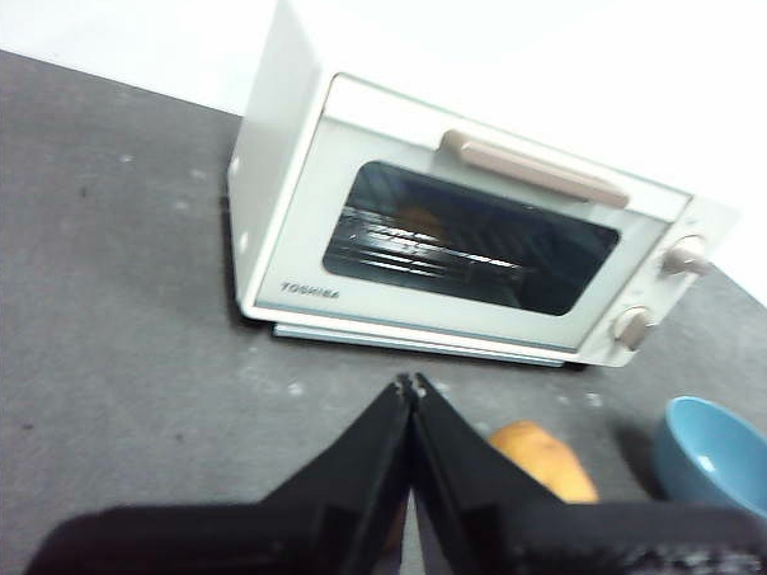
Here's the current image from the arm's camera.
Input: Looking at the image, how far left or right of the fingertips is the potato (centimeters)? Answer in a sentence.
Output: My estimate is 8.0 centimetres to the right.
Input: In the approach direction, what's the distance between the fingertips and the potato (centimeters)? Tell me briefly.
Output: Roughly 18.5 centimetres ahead of the tips.
